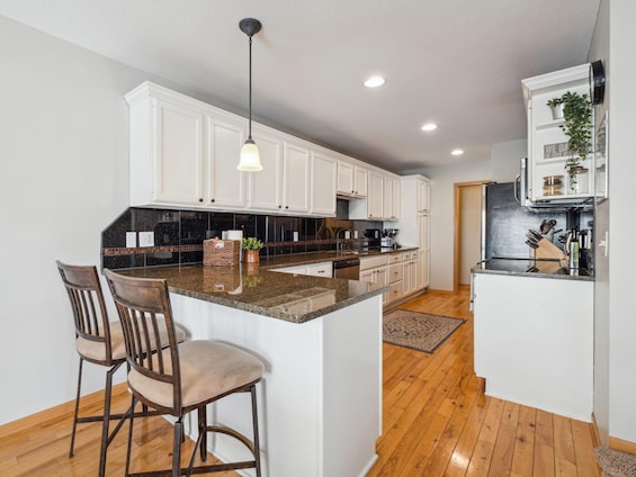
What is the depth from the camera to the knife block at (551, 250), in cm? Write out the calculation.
Edges: (534, 249), (568, 258)
Physical span across the line of sight ≈ 33.5 cm
Span in the image = √((568 - 534)² + (258 - 249)²) = 35 px
Focal length ≈ 330 px
Depth = focal length · physical span / span in the image = 330 · 33.5 / 35 = 315.9 cm
